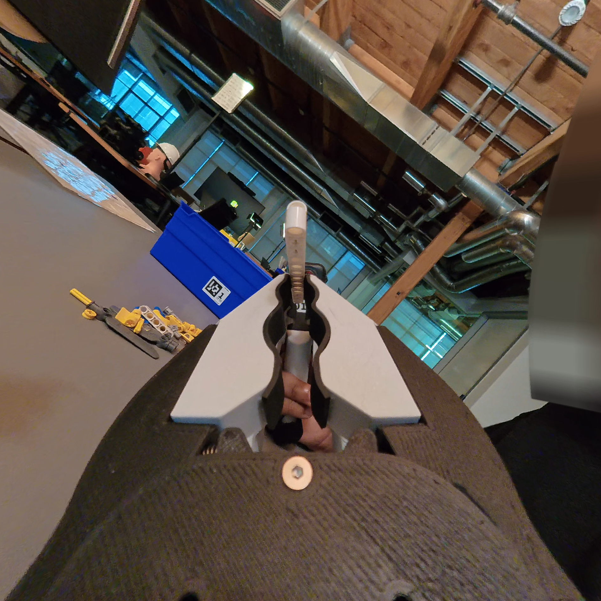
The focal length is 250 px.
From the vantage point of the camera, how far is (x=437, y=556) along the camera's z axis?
0.133 feet

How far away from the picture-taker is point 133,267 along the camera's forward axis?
1.072ft

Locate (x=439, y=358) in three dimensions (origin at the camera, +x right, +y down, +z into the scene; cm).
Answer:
(271.4, 112.6, 494.6)

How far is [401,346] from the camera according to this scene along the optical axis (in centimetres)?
8.5

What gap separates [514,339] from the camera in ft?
9.400

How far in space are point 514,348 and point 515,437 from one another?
10.136ft

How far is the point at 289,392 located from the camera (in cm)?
23.0

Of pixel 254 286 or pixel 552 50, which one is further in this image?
pixel 552 50

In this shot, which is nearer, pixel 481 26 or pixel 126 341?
pixel 126 341

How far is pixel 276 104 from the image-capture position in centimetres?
462.1

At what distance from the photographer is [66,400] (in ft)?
0.415

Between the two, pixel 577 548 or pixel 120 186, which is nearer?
pixel 577 548

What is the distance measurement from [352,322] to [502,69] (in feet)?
11.106

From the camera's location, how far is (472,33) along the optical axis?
2149mm

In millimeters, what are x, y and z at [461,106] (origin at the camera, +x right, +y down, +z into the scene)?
(1648, -1987, 2596)

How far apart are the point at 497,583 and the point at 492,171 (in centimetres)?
375.5

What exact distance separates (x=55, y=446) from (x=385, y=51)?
13.163ft

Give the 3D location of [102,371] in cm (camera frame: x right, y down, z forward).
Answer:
(-12.2, 4.4, 15.7)

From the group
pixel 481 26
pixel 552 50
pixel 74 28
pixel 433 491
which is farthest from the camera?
pixel 481 26

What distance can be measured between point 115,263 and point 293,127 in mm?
5664

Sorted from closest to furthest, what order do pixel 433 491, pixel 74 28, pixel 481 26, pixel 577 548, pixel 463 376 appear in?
pixel 433 491 → pixel 577 548 → pixel 74 28 → pixel 481 26 → pixel 463 376

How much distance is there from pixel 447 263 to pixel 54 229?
4471 mm

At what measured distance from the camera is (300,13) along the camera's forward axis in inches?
96.78
